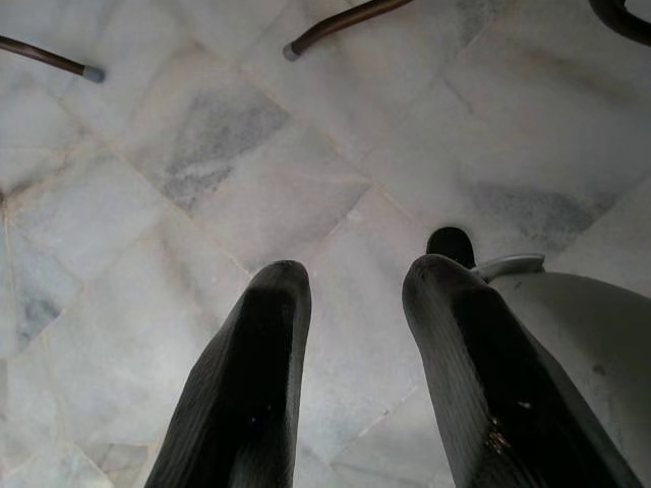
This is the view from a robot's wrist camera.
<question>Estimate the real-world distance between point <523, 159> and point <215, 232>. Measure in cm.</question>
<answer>50.4 centimeters</answer>
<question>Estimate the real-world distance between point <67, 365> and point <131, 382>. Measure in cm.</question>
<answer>13.5 centimeters</answer>
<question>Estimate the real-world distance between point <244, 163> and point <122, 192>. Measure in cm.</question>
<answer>23.9 centimeters</answer>
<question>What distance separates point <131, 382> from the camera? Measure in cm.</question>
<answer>73.5 centimeters</answer>
